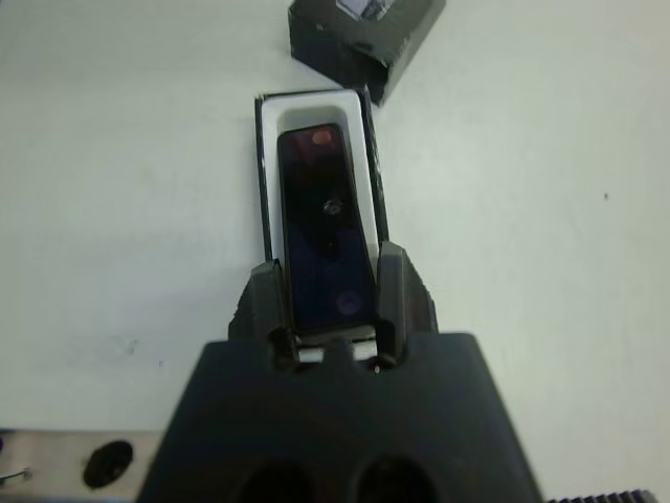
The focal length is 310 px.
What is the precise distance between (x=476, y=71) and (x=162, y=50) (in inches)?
6.65

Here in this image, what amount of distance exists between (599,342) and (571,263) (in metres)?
0.040

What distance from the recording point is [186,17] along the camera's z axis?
0.536 feet

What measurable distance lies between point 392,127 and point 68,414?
0.643ft

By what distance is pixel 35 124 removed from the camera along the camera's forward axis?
0.479 ft

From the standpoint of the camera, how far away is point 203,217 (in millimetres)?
144

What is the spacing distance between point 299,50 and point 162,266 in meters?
0.125

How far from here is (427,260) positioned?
15.1 centimetres

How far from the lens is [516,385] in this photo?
14.3cm

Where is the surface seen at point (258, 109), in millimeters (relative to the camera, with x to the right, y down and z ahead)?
(-38, -68, 132)

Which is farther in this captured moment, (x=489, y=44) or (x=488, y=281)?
(x=489, y=44)

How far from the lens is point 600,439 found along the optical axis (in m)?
0.141

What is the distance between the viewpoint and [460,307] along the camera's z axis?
148 millimetres

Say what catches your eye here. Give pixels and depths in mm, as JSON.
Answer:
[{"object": "box", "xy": [315, 105], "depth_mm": 134}]

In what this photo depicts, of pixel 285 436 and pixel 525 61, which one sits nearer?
pixel 285 436

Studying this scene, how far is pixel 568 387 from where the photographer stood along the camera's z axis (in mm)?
145

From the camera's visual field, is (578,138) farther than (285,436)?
Yes

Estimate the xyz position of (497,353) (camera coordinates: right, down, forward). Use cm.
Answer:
(7.1, 4.0, 14.5)
